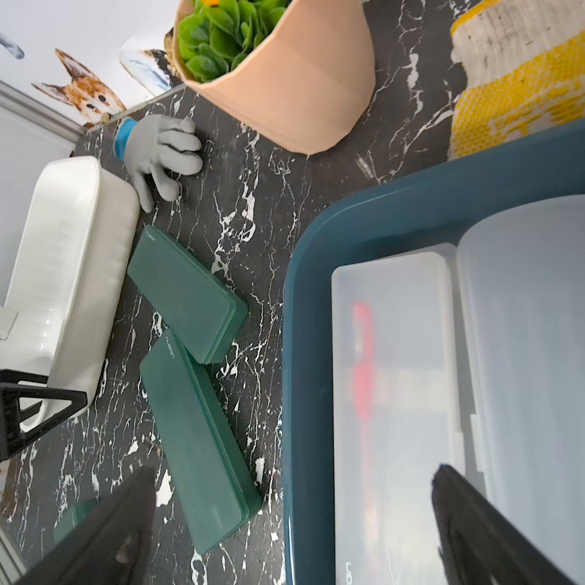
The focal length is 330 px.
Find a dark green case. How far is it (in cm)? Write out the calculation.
Location: (215, 488)
Endpoints: (162, 335), (231, 533)
Size in pixels = √((231 − 162)² + (533 − 335)²) = 210 px
Physical size ≈ 19.3 cm
Depth = focal length × physical size / size in pixels = 330 × 19.3 / 210 = 30.3 cm
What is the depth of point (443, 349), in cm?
17.4
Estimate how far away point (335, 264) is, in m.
0.220
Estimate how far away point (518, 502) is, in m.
0.151
